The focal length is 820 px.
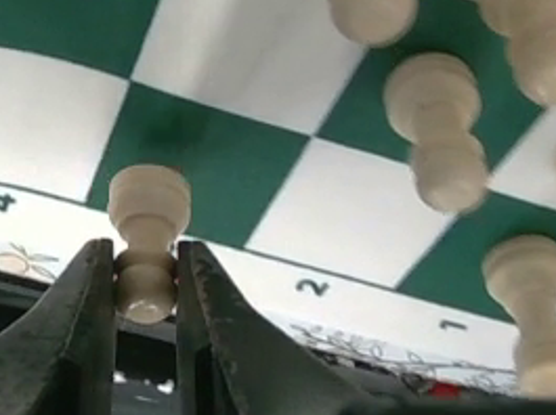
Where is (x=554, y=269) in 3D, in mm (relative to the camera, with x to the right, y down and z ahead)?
(57, 13, 182)

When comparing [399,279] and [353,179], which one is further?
[399,279]

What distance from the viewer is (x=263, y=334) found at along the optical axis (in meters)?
0.101

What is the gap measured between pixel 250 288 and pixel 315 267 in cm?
1.7

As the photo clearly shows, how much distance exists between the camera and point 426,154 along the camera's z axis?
137 millimetres

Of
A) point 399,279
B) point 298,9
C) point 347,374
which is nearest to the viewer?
point 298,9

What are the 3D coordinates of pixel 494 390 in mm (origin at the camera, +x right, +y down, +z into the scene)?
(57, 49, 234)

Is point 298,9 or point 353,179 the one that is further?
point 353,179

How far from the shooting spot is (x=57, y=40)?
14.2cm

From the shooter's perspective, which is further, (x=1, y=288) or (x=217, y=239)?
(x=1, y=288)

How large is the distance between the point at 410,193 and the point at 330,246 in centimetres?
2.3

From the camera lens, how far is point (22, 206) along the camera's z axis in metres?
0.174

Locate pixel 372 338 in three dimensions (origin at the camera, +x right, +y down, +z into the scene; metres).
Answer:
(0.023, 0.032, 0.213)

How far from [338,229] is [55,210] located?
62 millimetres

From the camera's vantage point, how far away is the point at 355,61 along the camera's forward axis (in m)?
0.149

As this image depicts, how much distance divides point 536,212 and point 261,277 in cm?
6.1

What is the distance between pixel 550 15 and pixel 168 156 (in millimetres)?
76

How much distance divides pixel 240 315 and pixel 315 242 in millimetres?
79

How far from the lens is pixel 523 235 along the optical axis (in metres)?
0.184

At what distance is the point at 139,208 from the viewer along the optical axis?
0.486 ft

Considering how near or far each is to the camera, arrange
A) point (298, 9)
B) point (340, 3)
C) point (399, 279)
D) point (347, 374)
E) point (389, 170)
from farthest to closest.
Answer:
1. point (347, 374)
2. point (399, 279)
3. point (389, 170)
4. point (298, 9)
5. point (340, 3)

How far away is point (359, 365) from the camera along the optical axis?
0.752 feet

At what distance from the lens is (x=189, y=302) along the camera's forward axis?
0.387 feet
